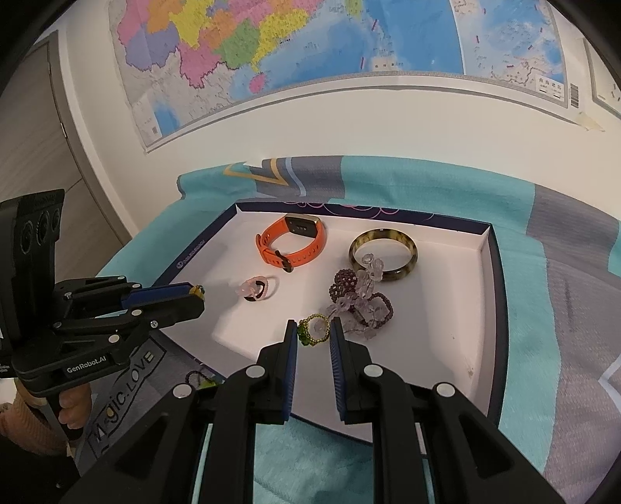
The depth of the white-lined tray near (439, 310) is 15.8 cm.
The z-distance from the camera to point (141, 288) is 14.8 cm.
In terms of distance to the camera, between point (165, 305) and point (361, 283) the larger belongs to point (361, 283).
In the real scene, the white-lined tray near (439, 310) and point (361, 283) are separated by 6.4 cm, point to point.
Point (375, 185) is at a depth of 28.7 cm.
A string stretched from point (194, 310) to point (295, 291) would measure 8.7 cm.
The 3D distance between point (141, 288) and point (439, 298) comes to 23.0 cm.
